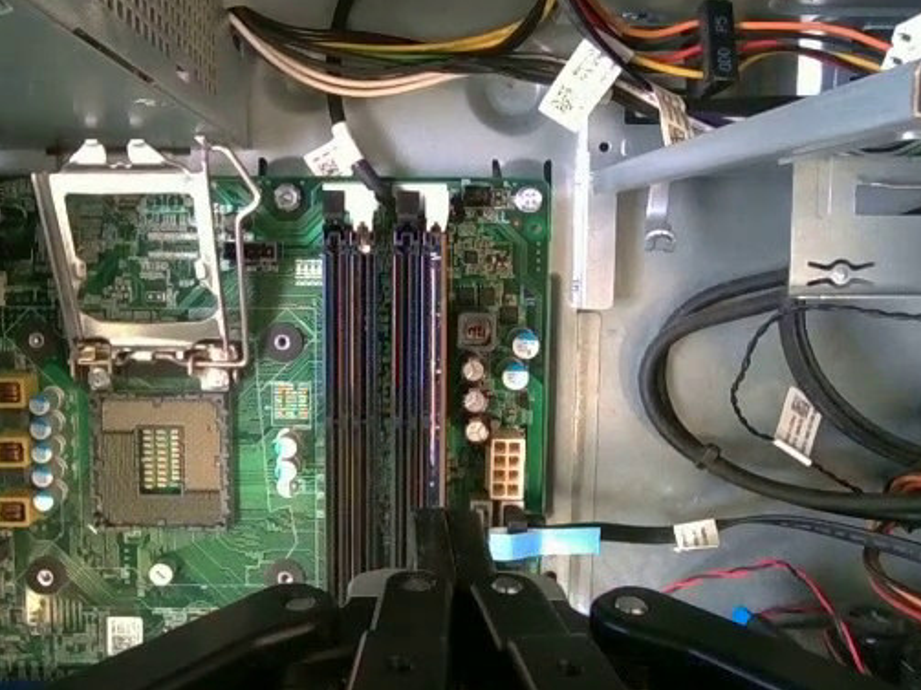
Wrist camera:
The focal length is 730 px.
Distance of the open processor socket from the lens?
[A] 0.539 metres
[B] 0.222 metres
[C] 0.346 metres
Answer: B
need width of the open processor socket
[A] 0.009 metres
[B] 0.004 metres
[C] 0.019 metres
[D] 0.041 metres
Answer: D
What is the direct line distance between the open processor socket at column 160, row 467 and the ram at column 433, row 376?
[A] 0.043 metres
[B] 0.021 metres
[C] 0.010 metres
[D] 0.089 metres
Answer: D
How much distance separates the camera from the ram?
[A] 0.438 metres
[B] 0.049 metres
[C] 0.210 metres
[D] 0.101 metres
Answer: C
